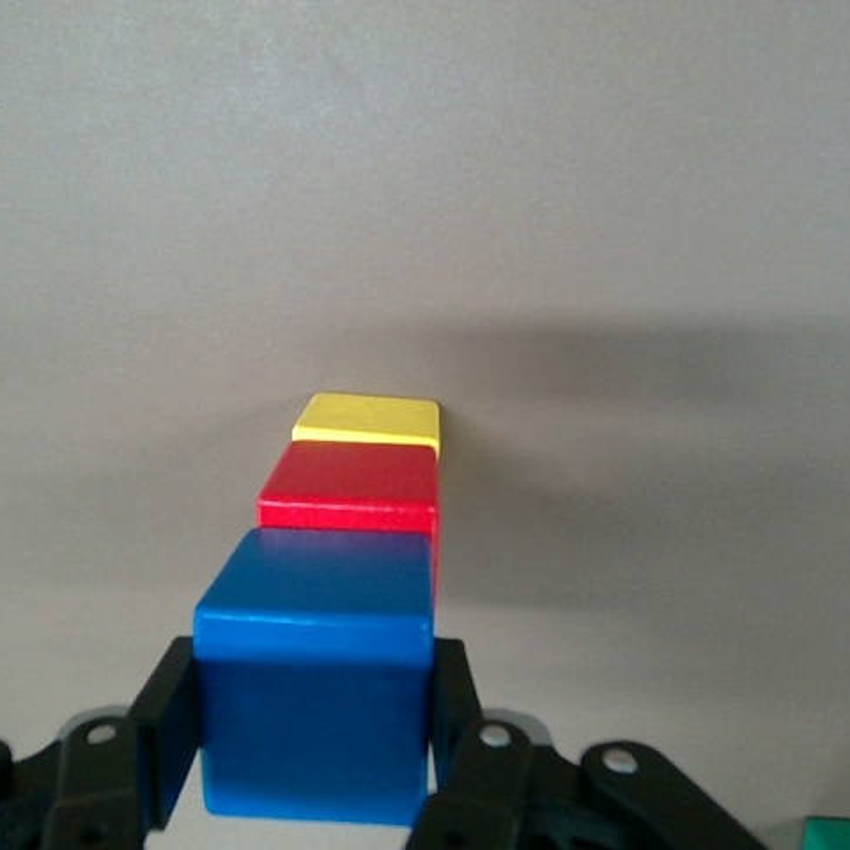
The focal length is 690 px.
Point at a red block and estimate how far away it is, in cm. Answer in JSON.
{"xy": [324, 486], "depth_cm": 18.5}
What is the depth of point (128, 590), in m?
0.30
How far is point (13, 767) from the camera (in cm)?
11.4
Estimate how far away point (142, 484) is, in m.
0.29
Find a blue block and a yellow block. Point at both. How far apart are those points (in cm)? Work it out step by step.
Blue block: pixel (314, 624), depth ~ 13.4 cm
Yellow block: pixel (337, 417), depth ~ 24.1 cm
Gap in the image plane ~ 4.2 cm
Depth gap = 24.1 - 13.4 = 10.7 cm
Total distance = sqrt(gap in the image plane**2 + depth gap**2) = sqrt(4.2**2 + 10.7**2) = 11.5 cm
